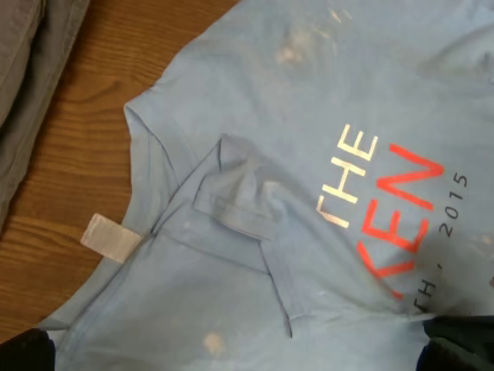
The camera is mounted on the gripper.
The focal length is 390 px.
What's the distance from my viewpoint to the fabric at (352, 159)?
Looks like 334 millimeters.

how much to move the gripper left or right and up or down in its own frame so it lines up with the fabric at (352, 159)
You'd move 98 millimeters right and 32 millimeters down.

